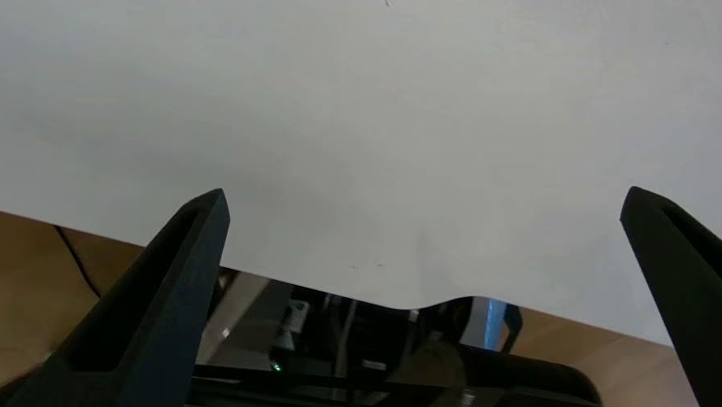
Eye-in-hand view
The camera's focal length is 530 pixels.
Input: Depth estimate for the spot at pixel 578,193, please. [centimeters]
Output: Estimated at 34.3 centimeters.
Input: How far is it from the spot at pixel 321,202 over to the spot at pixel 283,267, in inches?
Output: It's about 1.8 inches.
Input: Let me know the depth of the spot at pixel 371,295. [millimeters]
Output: The depth is 340 millimeters.
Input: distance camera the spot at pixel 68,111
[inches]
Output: Roughly 10.8 inches from the viewpoint.
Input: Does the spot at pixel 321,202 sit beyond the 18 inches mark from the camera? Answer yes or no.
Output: no
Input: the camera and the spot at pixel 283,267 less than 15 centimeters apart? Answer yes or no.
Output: no
